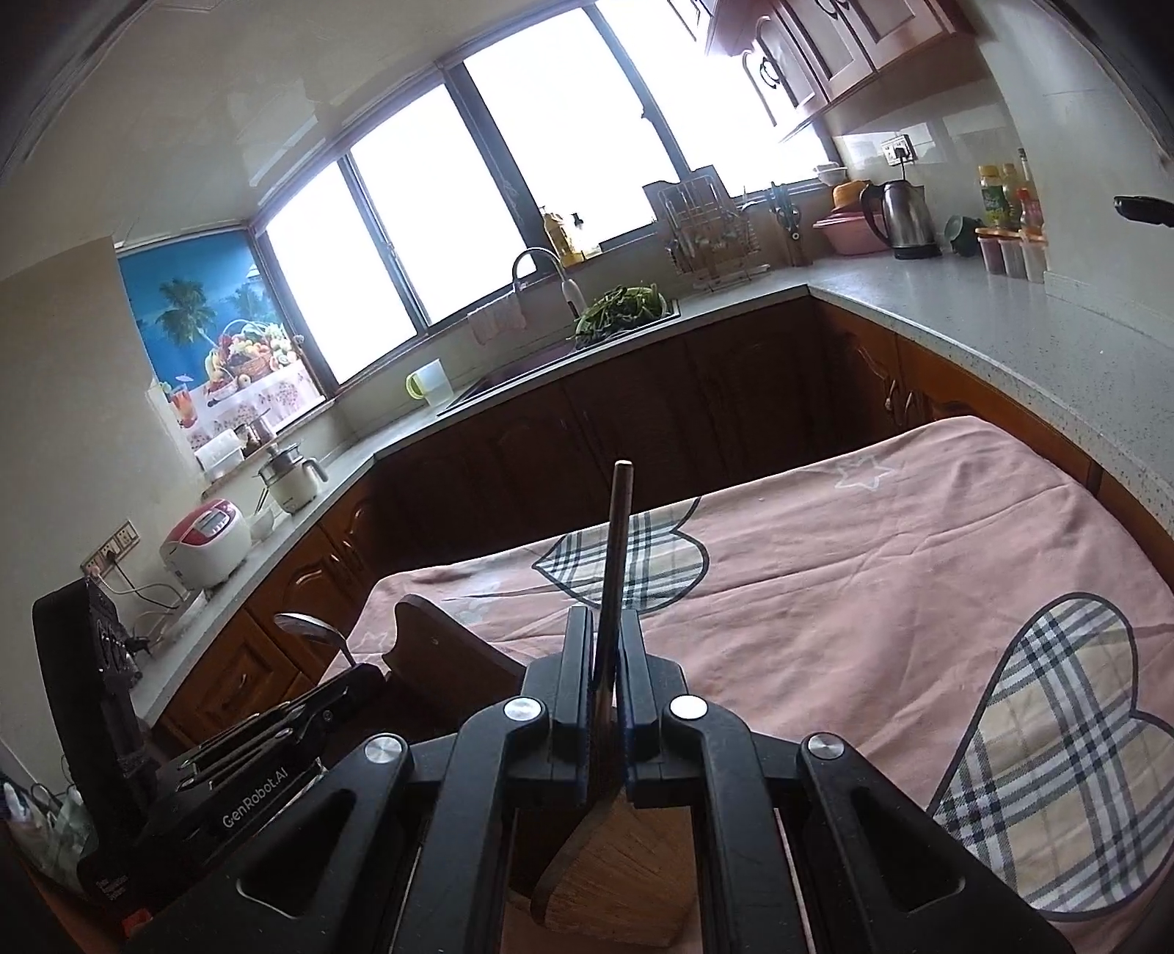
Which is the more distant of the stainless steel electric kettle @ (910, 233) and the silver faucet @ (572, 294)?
the silver faucet
